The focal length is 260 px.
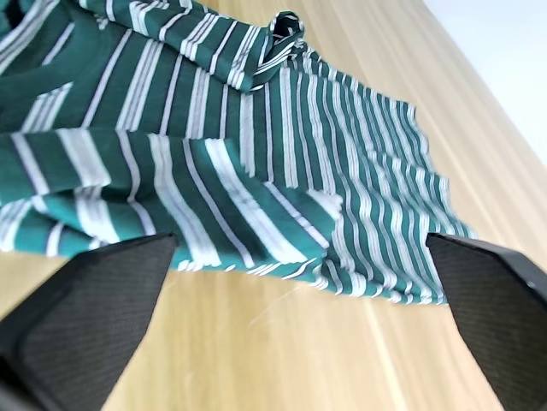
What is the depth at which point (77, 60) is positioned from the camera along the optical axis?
183 millimetres

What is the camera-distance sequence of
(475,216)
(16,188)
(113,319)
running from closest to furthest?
(113,319) → (16,188) → (475,216)

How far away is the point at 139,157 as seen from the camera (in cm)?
16.8

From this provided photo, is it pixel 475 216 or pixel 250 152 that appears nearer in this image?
pixel 250 152

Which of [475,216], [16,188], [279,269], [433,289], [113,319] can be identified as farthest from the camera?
[475,216]

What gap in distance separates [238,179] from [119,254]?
0.443 ft

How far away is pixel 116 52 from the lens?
0.20 meters

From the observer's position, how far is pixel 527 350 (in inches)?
2.11

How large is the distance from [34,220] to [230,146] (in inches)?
5.01

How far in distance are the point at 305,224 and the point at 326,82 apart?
23.5cm

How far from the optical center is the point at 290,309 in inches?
6.85

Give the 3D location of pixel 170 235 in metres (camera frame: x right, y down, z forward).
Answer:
(-0.037, 0.005, 0.088)

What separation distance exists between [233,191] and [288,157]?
0.07 m

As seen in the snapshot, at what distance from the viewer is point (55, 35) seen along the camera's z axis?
18.3 centimetres

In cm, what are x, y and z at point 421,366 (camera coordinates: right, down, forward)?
(11.1, 11.5, 20.2)

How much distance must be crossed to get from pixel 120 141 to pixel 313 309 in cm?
16.9

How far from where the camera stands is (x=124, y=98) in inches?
7.44

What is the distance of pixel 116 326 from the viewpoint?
6.2cm

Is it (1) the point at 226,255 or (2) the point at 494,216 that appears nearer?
(1) the point at 226,255

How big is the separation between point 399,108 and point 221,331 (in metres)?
0.41

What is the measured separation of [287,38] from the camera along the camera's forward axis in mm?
288

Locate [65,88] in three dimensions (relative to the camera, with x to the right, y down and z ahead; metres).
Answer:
(-0.143, -0.087, 0.171)

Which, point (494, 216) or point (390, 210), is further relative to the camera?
point (494, 216)
